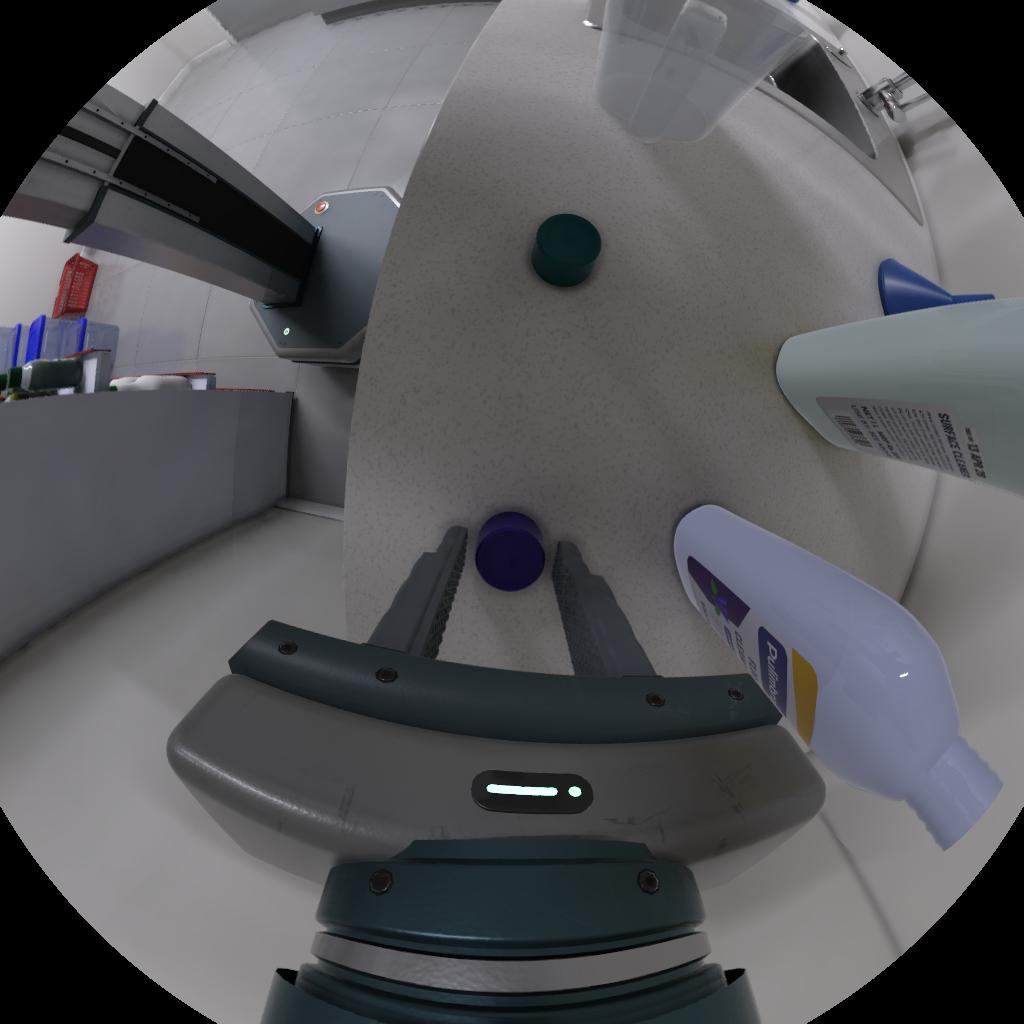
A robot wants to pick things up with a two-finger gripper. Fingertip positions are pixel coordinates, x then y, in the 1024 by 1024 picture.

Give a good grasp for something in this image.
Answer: [[461, 543], [557, 544]]

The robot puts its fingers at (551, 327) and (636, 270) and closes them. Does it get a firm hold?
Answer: No

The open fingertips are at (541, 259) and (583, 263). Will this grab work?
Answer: No

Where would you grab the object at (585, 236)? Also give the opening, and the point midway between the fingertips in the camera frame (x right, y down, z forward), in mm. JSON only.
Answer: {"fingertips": [[515, 244], [609, 273]], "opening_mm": 57, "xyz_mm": [30, -149, 170]}

